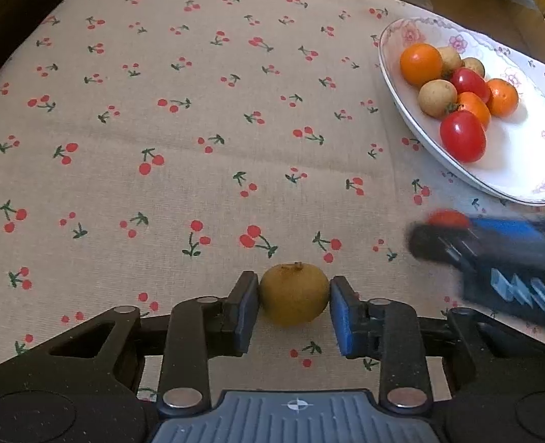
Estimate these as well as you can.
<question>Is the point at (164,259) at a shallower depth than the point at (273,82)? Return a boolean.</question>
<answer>true</answer>
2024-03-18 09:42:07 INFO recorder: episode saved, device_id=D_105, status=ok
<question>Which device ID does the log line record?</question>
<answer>D_105</answer>
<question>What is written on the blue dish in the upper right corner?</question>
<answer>The dish is white, not blue, and no writing is visible on it.</answer>
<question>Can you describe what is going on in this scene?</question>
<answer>A black gripper is positioned around a small golden-brown round item on a pale cloth printed with red cherries. In the upper right, a white dish holds several small red, orange and tan pieces that look like fruit. A blurry dark object sticks in from the right edge.</answer>
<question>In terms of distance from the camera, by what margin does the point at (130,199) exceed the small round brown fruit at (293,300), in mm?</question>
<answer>around 31 mm</answer>
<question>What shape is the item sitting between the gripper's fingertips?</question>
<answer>Round, like a small ball</answer>
